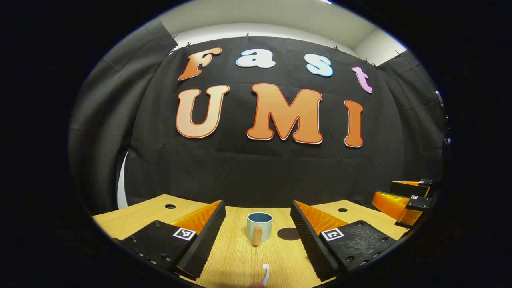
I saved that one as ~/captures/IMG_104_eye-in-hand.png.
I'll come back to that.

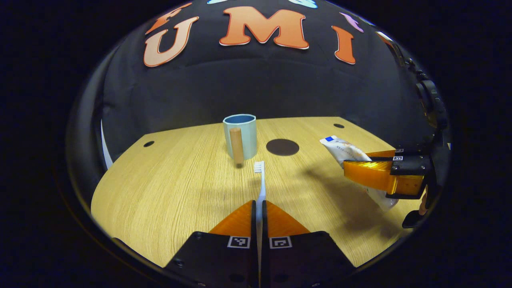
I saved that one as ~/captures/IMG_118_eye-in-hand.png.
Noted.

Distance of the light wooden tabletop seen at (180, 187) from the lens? 254 millimetres
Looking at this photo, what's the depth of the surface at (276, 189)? 253 millimetres
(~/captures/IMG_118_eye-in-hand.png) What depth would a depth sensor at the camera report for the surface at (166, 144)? 442 millimetres
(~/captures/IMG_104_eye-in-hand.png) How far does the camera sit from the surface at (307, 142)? 601 millimetres
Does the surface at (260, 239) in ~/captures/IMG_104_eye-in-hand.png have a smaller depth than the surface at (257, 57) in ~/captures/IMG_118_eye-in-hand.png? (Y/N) Y
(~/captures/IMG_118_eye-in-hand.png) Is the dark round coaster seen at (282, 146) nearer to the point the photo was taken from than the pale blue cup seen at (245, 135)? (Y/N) N
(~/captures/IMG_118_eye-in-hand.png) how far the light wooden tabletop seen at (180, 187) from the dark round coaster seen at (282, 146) 318 millimetres
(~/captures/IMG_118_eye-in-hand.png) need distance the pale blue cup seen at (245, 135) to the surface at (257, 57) 392 millimetres
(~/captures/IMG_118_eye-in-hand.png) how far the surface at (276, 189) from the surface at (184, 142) 402 millimetres
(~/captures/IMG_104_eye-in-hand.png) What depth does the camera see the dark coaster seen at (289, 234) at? 342 millimetres
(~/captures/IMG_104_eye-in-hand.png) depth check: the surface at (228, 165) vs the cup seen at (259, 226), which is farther The surface at (228, 165)
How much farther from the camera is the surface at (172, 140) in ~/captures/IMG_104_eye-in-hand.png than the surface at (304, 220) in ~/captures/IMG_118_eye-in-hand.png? 419 millimetres
